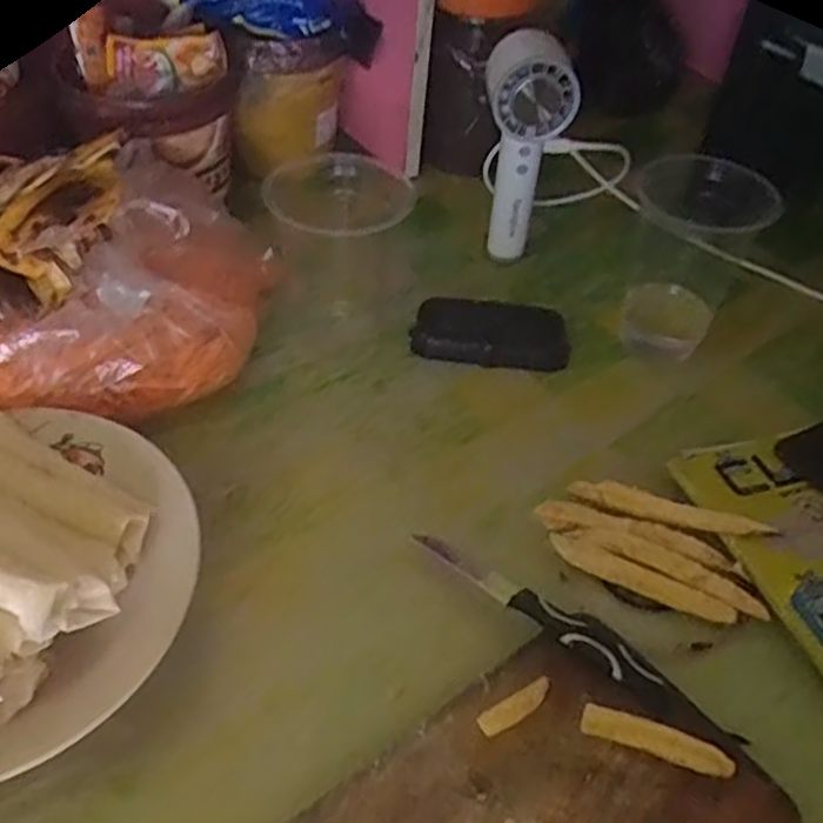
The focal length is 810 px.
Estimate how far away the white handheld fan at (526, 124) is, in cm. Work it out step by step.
Opposite edges: (518, 29), (520, 256)
True size ≈ 16.3 cm
Apparent size = sqrt((520 - 518)^2 + (256 - 29)^2) = 227 px
Depth = focal length * true size / apparent size = 810 * 16.3 / 227 = 58.2 cm
